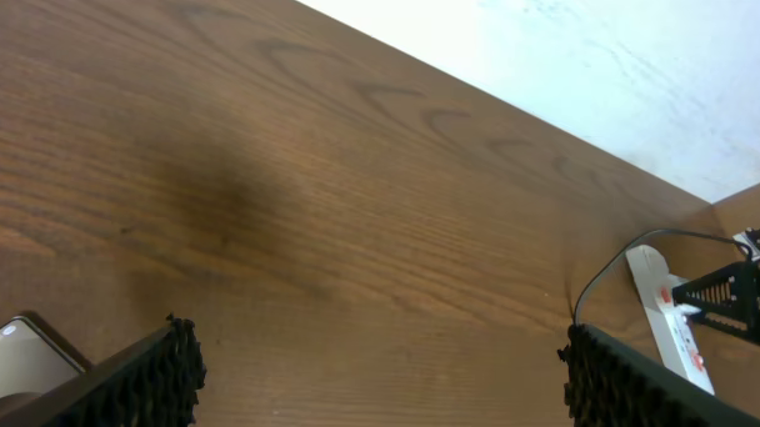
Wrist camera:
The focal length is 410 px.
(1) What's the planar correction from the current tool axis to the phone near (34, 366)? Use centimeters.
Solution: 19.0 cm left / 9.9 cm down
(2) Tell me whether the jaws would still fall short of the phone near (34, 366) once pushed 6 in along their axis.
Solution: No
